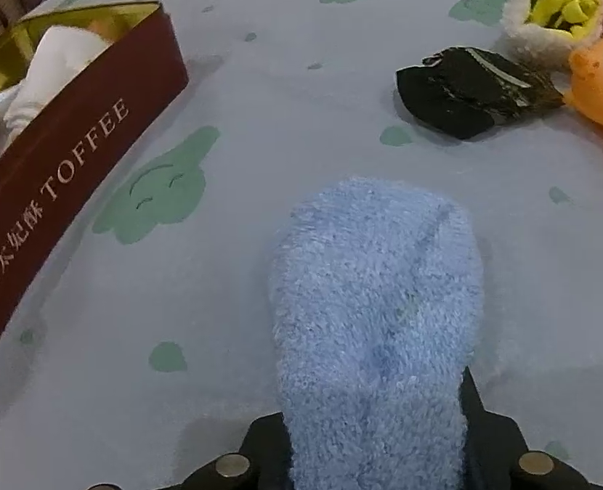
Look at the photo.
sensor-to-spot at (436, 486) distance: 75 millimeters
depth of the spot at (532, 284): 133 millimeters
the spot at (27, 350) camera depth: 162 millimeters
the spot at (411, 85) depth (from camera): 172 millimeters
